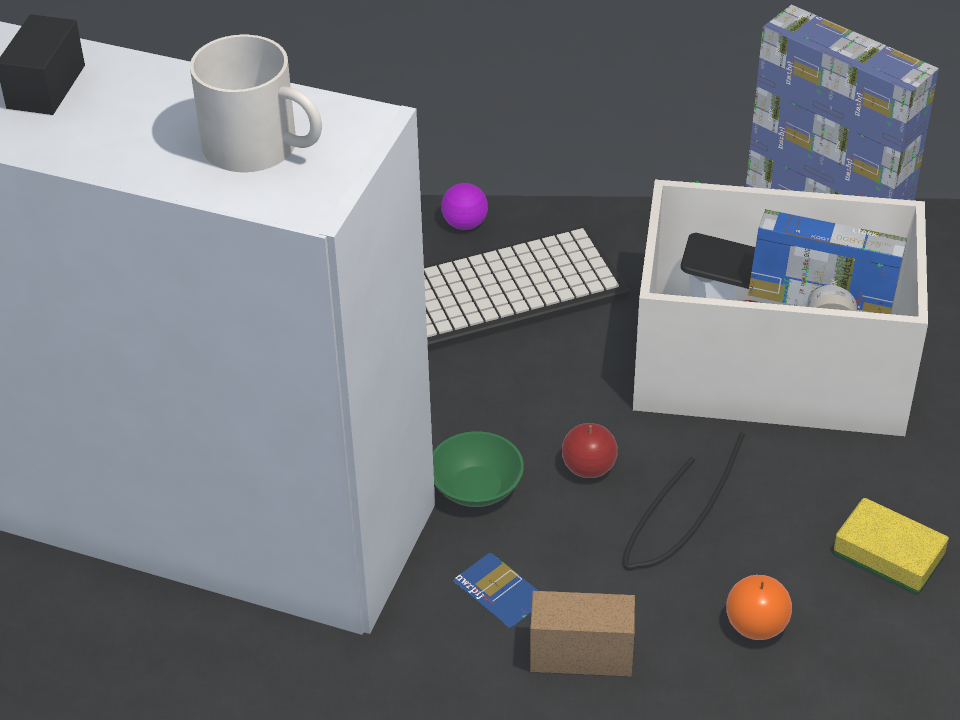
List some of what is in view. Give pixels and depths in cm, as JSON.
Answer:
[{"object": "sponge", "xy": [890, 545], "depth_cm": 194.8}]

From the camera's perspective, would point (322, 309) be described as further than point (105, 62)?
No

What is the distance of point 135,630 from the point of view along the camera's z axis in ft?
6.32

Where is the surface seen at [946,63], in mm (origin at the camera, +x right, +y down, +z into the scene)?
(886, -563, 3627)

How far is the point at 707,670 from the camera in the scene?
1.88 metres

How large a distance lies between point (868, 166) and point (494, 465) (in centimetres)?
55.3

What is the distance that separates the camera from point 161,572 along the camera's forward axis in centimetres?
196.9

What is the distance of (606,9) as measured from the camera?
3773 mm

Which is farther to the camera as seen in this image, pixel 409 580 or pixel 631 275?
pixel 631 275

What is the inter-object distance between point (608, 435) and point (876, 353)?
29.6 cm

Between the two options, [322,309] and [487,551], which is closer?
[322,309]

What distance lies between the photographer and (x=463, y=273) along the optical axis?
7.474 ft

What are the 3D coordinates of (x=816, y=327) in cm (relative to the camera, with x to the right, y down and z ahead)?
(35.4, -3.4, 200.8)

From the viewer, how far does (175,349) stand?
67.50 inches

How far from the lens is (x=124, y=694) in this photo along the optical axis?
187.0 centimetres

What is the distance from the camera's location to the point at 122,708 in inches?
73.14

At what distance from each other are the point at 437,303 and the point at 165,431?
0.52 metres

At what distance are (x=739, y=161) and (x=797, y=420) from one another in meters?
1.39
